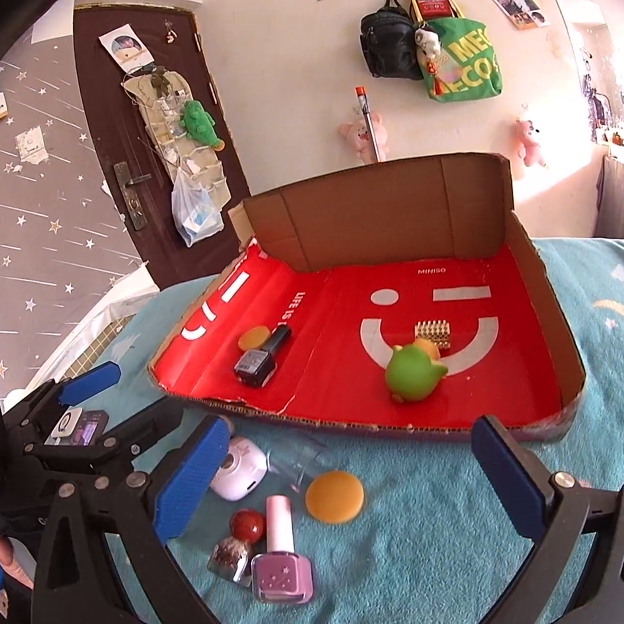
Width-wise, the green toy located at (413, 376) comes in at 3.9cm.
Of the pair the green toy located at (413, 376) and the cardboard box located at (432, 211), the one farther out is the cardboard box.
